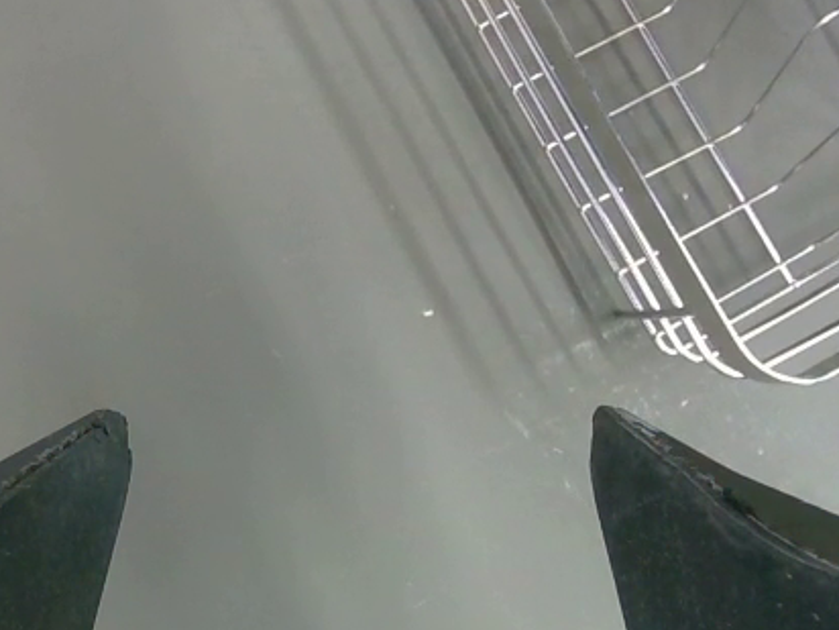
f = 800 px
Prompt: The gripper needs to line up with the rack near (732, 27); what side-to-side move does that take in cm?
Response: Right 17.5 cm.

Prompt: how much further does the gripper need to advance to be level with the rack
Use cm.
Response: 26.5 cm.

